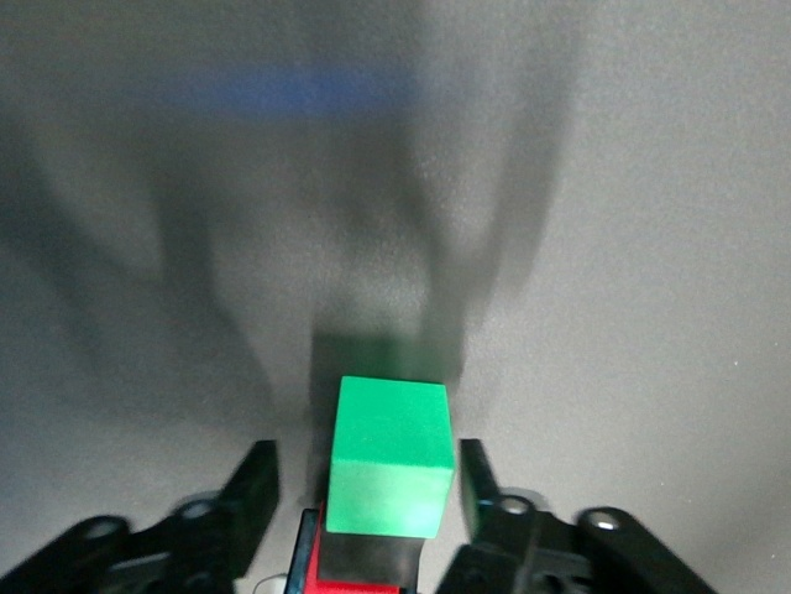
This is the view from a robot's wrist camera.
the green cube in-plane gripper correction (inches; positive means right and up):
+0.3, +0.9
